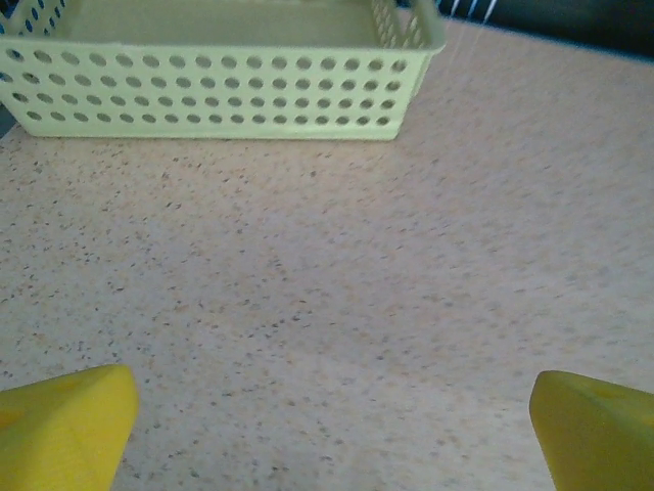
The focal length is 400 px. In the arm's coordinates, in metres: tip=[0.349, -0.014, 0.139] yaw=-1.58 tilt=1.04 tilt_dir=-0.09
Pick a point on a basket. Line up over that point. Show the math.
Basket: pixel (171, 69)
Going straight down, the gripper lands at: (302, 446)
Gap right in the image ≈ -0.090 m
Gap up in the image ≈ 0.192 m
Image right, in the arm's axes = (cos(yaw), sin(yaw)) = (cos(-1.58), sin(-1.58)) = (-0.009, -1.000)
Image up, in the arm's axes = (-sin(yaw), cos(yaw)) = (1.000, -0.009)
Move = gap right × image right + gap up × image up = -0.090 × (-0.009, -1.000) + 0.192 × (1.000, -0.009) = (0.193, 0.088) m
Goal = tip + move = (0.349, -0.014) + (0.193, 0.088) = (0.542, 0.074) m
Length of the move = √(0.193² + 0.088²) = 0.212 m
Already lined up (within 0.02 m)? 0.212 ≥ 0.02, so no
